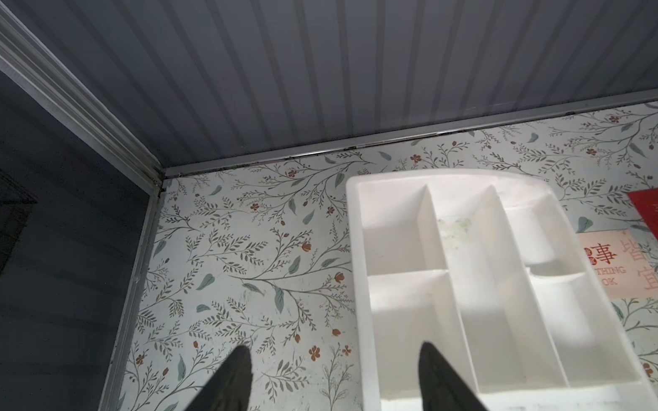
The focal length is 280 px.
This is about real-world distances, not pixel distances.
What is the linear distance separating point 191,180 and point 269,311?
0.310 m

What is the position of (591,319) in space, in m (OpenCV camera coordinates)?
(0.182, 0.074, 0.197)

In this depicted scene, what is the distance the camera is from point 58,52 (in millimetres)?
406

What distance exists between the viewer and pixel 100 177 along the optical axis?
509 millimetres

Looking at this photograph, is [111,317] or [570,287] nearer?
[570,287]

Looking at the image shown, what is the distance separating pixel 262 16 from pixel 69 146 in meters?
0.368

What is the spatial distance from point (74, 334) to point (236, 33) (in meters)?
0.484

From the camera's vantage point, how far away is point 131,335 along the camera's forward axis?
46.0 centimetres

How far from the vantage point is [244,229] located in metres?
0.512

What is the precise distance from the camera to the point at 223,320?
44.7 cm

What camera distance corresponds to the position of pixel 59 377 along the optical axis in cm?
40.5

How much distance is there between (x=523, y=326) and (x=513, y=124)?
48.5 centimetres

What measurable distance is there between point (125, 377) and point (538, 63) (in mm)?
817

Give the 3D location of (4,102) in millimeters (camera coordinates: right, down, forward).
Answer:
(-432, -130, 375)

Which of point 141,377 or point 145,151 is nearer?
point 141,377

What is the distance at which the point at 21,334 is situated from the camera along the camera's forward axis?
36.5cm

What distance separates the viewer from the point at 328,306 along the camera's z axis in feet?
1.427

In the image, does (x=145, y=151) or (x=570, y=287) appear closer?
(x=570, y=287)

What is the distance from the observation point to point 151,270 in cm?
50.1

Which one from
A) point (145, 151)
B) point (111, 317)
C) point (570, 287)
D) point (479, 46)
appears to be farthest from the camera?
point (145, 151)

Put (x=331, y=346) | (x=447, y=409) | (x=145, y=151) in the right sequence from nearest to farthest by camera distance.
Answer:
(x=447, y=409) → (x=331, y=346) → (x=145, y=151)

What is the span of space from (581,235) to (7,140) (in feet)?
2.706

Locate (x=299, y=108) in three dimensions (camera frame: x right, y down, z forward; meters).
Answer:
(-0.054, -0.171, 0.524)
